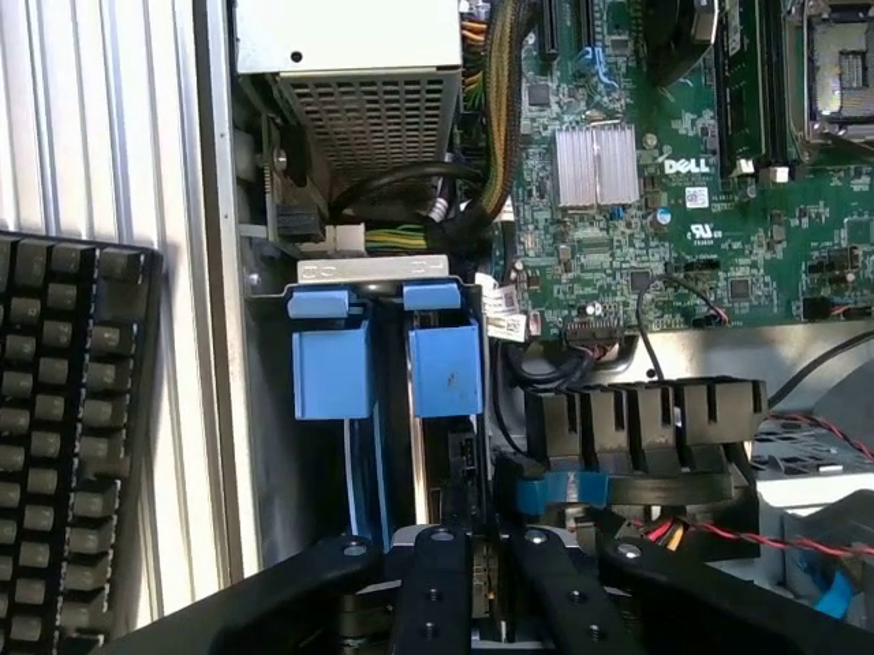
(1) is the small silver heatsink located at (596, 156) over 10 centimetres wide
[a] No
[b] Yes
Solution: [a]
(2) Please tell me the depth of the green motherboard located at (779, 249) as seen from the camera.
[a] 16.0 centimetres
[b] 30.7 centimetres
[c] 114.0 centimetres
[d] 59.2 centimetres
Solution: [b]
